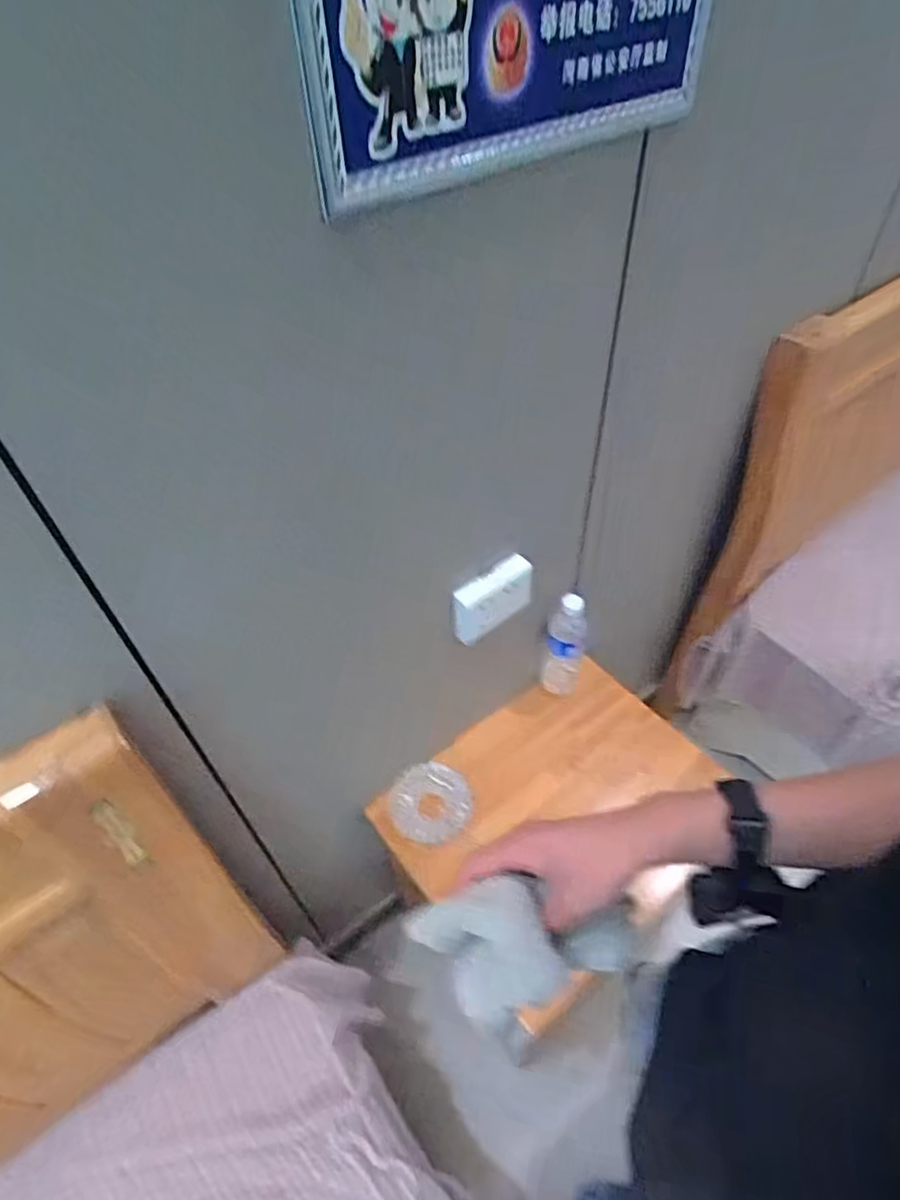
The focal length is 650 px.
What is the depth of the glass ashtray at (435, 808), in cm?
102.8
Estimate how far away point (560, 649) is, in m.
1.066
